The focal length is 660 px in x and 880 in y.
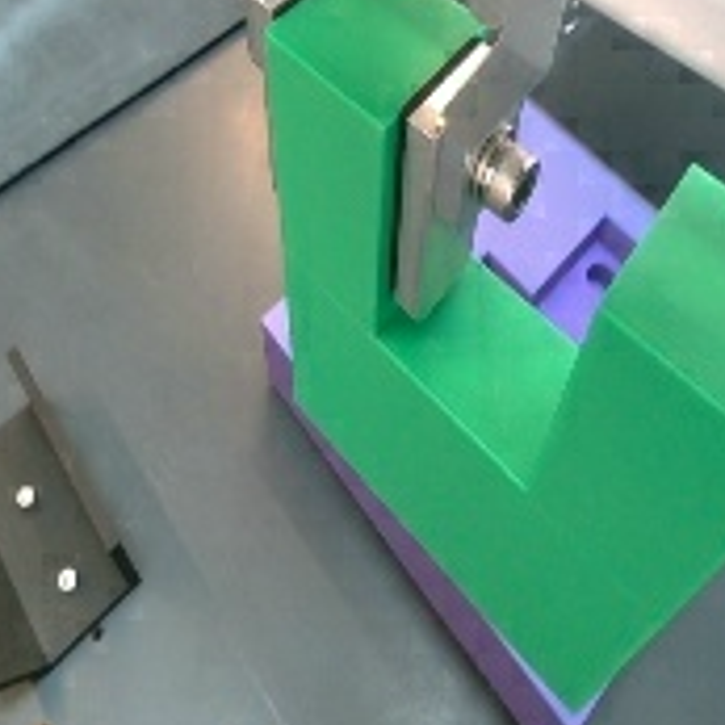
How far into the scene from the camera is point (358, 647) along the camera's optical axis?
36.4 cm

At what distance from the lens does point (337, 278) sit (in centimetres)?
14.3

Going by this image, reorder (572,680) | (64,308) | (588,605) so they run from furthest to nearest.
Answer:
1. (64,308)
2. (572,680)
3. (588,605)

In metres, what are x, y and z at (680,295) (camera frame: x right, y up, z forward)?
(0.046, 0.007, 0.096)

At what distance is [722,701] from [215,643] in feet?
0.906

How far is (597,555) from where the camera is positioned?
123 mm

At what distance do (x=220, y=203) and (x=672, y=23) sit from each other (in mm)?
450

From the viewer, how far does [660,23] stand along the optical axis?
6.8 centimetres

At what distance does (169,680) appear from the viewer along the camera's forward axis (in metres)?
0.351

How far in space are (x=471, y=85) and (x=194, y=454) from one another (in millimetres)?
330

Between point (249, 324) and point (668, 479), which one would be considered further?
point (249, 324)

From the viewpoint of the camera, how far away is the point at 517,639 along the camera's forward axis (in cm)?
16.6

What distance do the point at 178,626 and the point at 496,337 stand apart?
0.913 feet

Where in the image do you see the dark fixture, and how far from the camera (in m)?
(18, 551), 0.369 m

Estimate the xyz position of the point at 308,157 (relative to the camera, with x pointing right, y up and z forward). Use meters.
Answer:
(-0.011, 0.030, 0.128)

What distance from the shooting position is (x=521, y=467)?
0.135 m

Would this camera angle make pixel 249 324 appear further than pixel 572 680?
Yes

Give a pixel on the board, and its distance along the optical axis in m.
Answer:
[584,236], 0.419 m

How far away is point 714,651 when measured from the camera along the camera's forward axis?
37.1 centimetres
